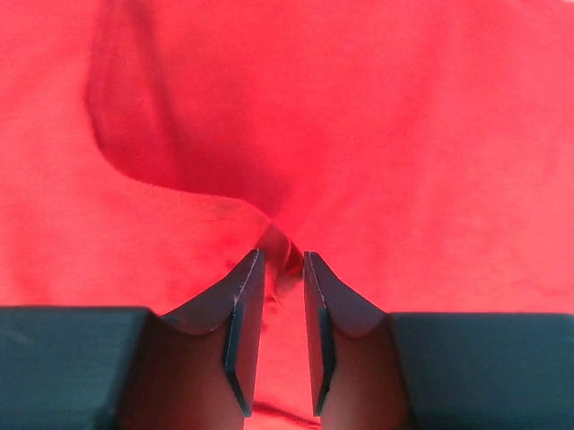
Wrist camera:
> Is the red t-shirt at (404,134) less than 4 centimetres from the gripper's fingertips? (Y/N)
N
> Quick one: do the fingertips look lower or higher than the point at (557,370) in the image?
higher
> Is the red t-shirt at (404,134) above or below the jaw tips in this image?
above
